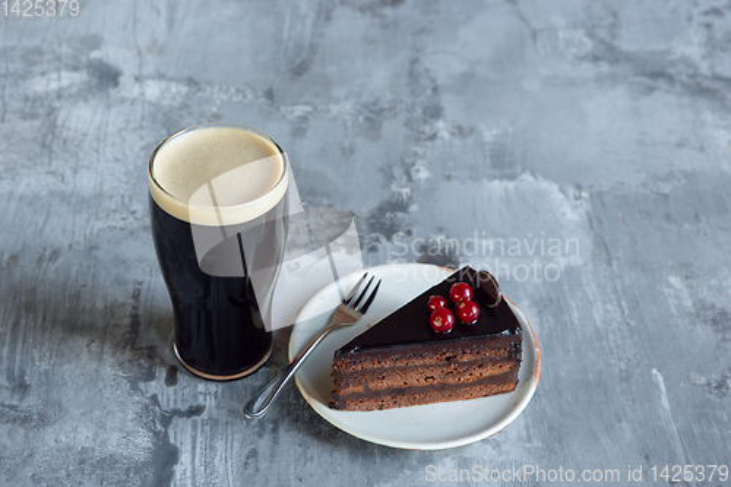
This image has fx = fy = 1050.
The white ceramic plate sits 667 millimeters from the camera.
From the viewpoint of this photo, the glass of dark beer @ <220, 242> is 613 millimeters away.
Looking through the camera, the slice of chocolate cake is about 679 millimeters away.
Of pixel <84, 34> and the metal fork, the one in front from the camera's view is the metal fork.
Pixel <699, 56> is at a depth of 1020 millimeters.
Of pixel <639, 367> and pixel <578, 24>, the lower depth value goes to pixel <639, 367>.
